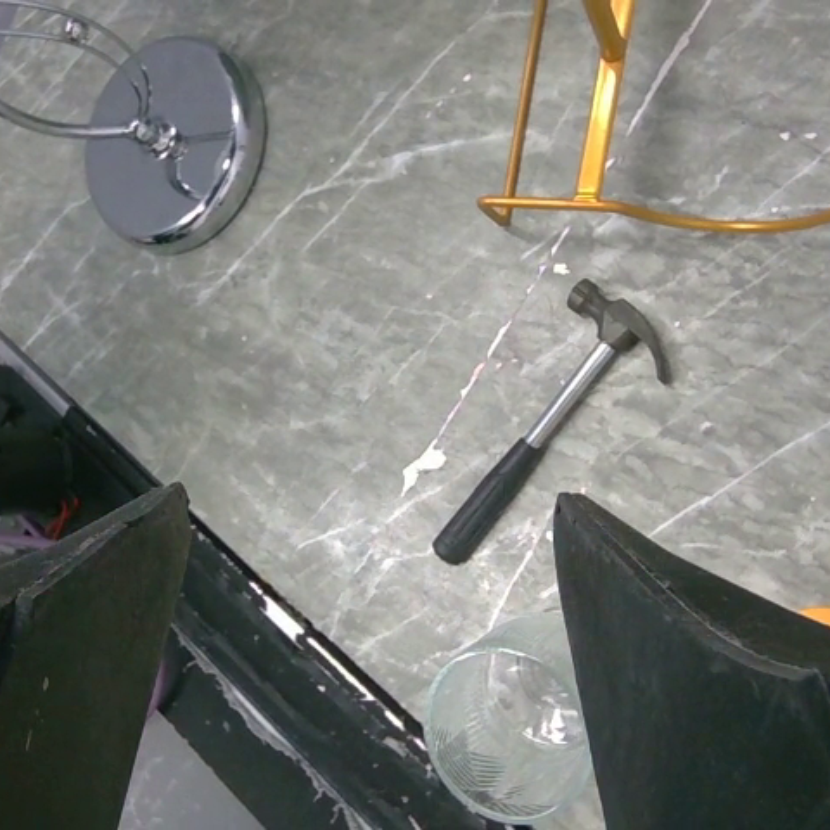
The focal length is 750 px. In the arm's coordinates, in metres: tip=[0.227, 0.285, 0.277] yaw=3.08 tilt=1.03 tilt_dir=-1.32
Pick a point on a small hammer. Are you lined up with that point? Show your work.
Small hammer: pixel (623, 329)
Spot straight below the gripper: (624, 486)
Gap right in the image ≈ 0.004 m
Gap up in the image ≈ 0.078 m
Image right, in the arm's axes = (cos(yaw), sin(yaw)) = (cos(3.08), sin(3.08)) = (-0.998, 0.062)
Image up, in the arm's axes = (-sin(yaw), cos(yaw)) = (-0.062, -0.998)
Move = gap right × image right + gap up × image up = 0.004 × (-0.998, 0.062) + 0.078 × (-0.062, -0.998) = (-0.009, -0.078) m
New position = tip + move = (0.227, 0.285) + (-0.009, -0.078) = (0.218, 0.207) m
Distance to move = √((-0.009)² + (-0.078)²) = 0.079 m
Lined up (within 0.02 m)? 0.079 ≥ 0.02, so no
